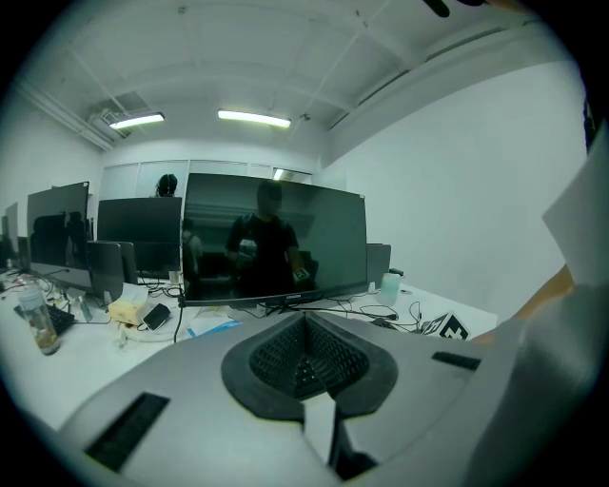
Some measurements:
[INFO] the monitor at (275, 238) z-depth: 41.4 centimetres
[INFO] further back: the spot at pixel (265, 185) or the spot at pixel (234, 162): the spot at pixel (234, 162)
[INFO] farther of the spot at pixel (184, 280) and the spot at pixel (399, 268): the spot at pixel (399, 268)
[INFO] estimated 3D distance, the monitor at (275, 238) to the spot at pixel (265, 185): 16.4 centimetres
